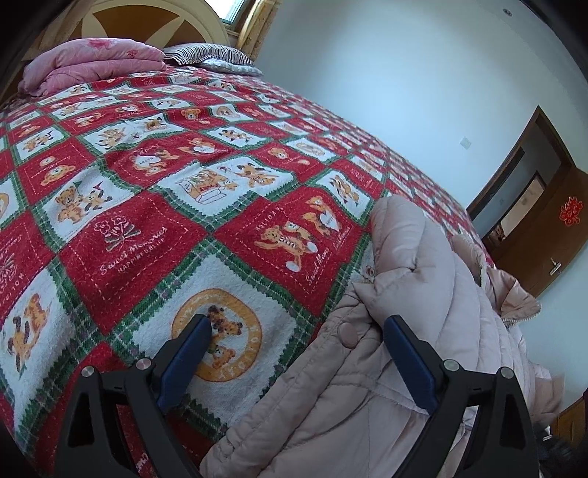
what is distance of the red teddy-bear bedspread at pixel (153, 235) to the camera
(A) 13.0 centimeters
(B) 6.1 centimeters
(A) 13.0 centimeters
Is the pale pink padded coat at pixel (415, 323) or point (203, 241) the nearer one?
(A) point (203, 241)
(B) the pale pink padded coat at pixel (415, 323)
(B) the pale pink padded coat at pixel (415, 323)
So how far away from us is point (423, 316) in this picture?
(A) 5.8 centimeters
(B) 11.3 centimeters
(B) 11.3 centimeters
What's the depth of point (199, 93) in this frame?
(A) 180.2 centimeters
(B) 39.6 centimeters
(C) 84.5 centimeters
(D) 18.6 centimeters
(B) 39.6 centimeters
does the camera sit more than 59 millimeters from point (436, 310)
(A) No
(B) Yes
(B) Yes
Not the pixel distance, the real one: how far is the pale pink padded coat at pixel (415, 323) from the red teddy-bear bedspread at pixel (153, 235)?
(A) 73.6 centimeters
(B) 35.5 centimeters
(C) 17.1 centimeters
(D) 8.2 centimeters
(C) 17.1 centimeters
